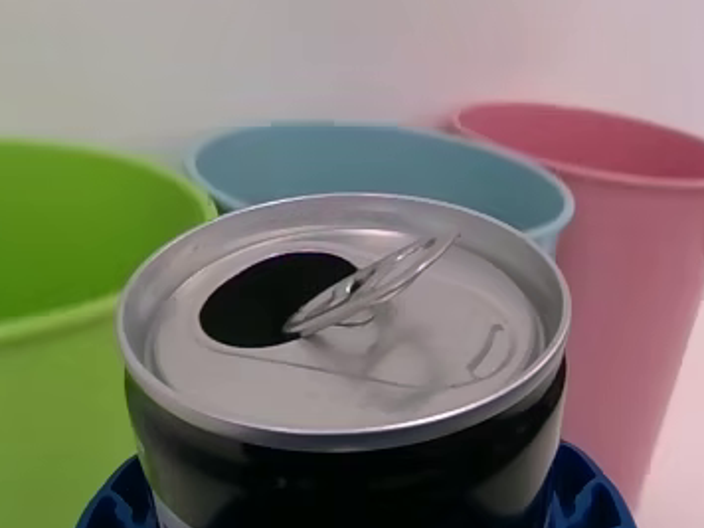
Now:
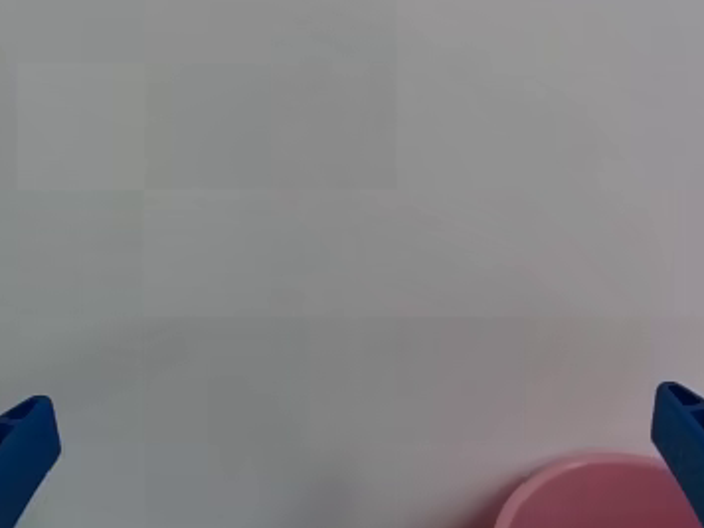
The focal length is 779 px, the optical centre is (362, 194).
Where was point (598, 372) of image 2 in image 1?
[503, 32]
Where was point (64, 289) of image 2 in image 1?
out of view
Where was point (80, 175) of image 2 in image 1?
out of view
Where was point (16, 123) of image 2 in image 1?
out of view
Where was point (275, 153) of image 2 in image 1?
out of view
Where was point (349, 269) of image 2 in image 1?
out of view
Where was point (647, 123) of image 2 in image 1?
out of view
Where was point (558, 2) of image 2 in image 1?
out of view
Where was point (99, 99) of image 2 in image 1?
out of view
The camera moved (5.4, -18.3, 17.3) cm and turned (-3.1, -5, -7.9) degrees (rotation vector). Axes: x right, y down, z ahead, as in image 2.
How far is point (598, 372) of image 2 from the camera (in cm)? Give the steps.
Match in image 1: (503, 32)
Lens distortion: small
With the camera's turn undone = (503, 32) rotated by (3.1, 5, 7.9) degrees = (601, 10)
Shift in y = 10 - 372 = -362 px
Pixels from centre = 10 - 194 = -184 px
Depth = (focal length × move down - pixels from centre × move ahead) / shift = (779 × (-18.3) - (-184) × 17.3) / (-362) = (-14255.7 - (-3183.2)) / (-362) = -11072.5 / (-362) = 30.6 cm
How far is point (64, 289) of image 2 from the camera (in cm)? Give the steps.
Match in image 1: out of view, so can't triangulate
Depth ≈ 17.7 cm
